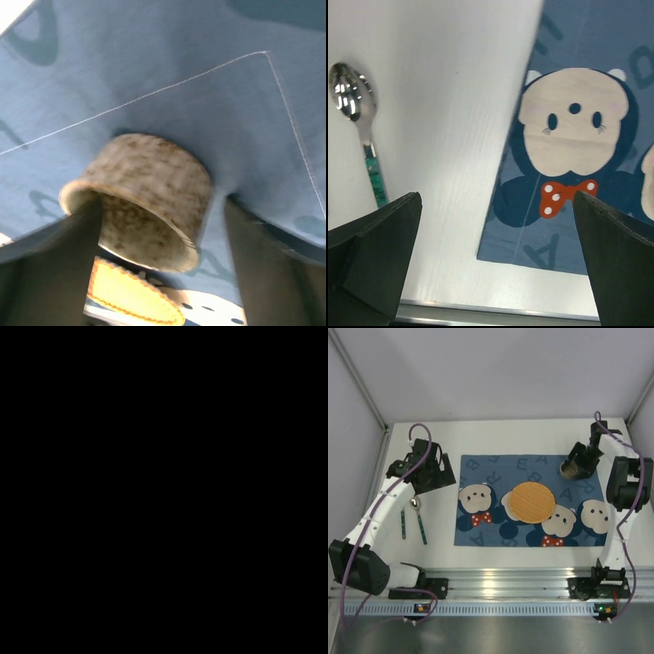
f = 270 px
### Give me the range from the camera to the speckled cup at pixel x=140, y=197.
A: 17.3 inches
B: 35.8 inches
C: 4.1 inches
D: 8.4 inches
C

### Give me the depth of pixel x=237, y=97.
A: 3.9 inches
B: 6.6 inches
A

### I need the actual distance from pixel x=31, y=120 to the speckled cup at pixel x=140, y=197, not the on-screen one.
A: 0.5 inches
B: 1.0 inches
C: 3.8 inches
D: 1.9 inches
C

